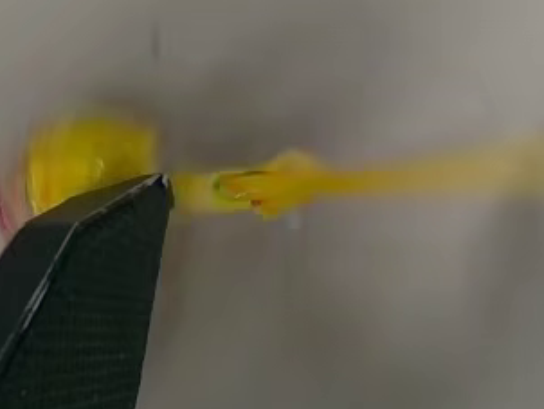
What depth does the camera see the surface at x=467, y=388 at in cm?
About 11.7 cm

Along the optical axis, what's the offset from the surface at x=6, y=359 to the surface at x=316, y=182 in cm?
About 6.0 cm

Can you estimate how far the surface at x=6, y=359 is from the surface at x=316, y=182 in cm?
About 6.9 cm

Depth estimate for the surface at x=420, y=399, please. Use cm.
About 11.5 cm

From the camera, how far is the surface at x=409, y=99 in cm?
About 13.4 cm

